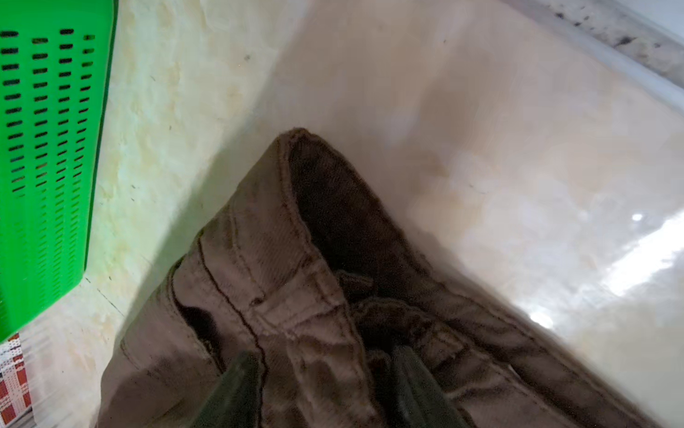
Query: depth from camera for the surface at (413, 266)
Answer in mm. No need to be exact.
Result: 136mm
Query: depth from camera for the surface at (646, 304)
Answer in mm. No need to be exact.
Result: 110mm
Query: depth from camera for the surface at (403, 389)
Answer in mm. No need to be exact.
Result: 85mm
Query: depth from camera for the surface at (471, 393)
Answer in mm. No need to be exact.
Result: 131mm
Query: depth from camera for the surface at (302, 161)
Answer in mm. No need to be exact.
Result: 133mm
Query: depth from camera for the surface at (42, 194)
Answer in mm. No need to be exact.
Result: 186mm
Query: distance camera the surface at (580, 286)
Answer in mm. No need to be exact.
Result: 116mm
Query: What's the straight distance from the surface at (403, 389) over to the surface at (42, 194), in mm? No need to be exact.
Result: 240mm
